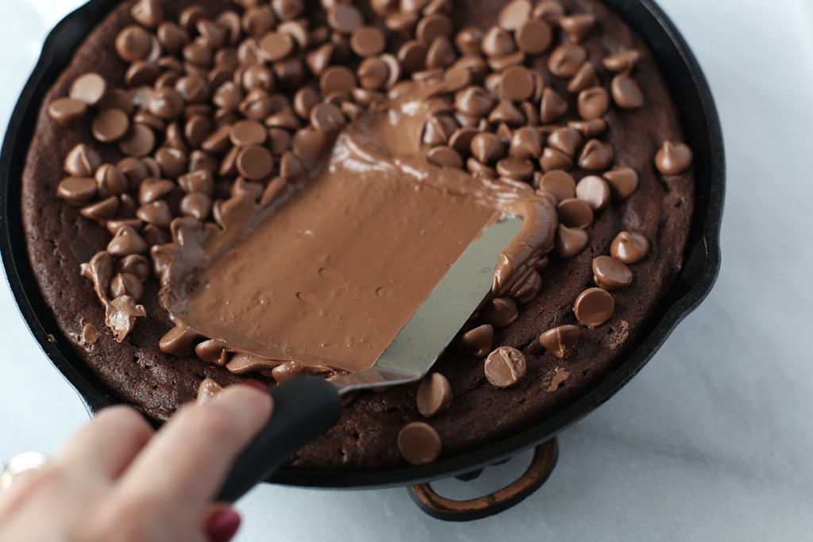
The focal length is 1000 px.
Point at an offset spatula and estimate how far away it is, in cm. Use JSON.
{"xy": [390, 367], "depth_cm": 36.5}
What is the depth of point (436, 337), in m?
0.371
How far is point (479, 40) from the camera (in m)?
0.470
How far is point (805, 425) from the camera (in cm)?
42.8
